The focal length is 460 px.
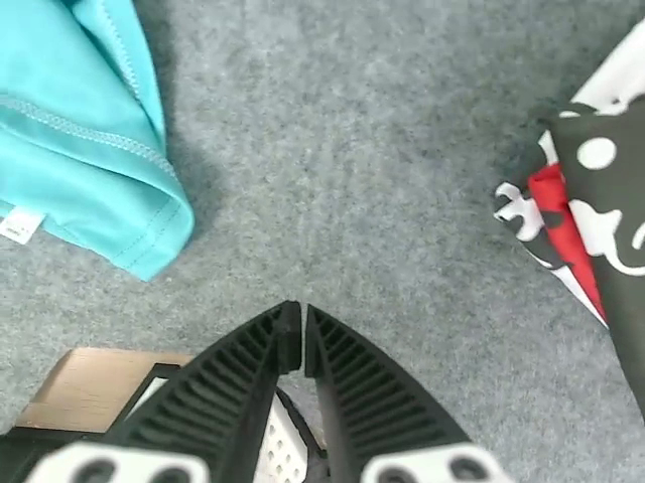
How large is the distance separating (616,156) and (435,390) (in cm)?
15.4

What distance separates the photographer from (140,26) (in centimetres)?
18.4

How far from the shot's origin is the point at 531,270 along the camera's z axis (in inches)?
9.23

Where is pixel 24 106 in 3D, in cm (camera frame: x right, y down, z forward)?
(-12.6, -5.7, 19.7)

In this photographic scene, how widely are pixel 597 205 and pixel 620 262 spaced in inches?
0.89

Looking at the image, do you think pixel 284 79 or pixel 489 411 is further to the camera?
pixel 489 411

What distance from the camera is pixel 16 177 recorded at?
0.675 ft

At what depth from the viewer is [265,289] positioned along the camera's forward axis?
233mm

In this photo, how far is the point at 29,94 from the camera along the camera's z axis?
0.20m

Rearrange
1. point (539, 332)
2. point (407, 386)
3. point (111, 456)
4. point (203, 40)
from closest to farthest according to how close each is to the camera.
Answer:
1. point (111, 456)
2. point (407, 386)
3. point (203, 40)
4. point (539, 332)

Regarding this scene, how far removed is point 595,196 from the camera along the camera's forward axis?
16.1cm

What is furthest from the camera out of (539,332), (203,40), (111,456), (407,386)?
(539,332)

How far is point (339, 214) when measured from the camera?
0.22 meters

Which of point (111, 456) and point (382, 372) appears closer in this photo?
point (111, 456)

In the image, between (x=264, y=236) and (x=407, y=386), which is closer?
(x=407, y=386)

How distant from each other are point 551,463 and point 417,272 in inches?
5.92

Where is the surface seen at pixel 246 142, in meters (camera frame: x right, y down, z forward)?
(-0.034, -0.044, 0.211)

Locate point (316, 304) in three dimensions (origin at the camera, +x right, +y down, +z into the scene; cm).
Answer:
(-0.1, 3.5, 23.7)

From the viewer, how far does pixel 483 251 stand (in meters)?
0.23

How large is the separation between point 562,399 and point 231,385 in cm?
23.2

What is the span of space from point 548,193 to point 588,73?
0.07 metres

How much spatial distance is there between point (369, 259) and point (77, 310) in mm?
152

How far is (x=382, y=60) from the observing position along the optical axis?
20.1 cm
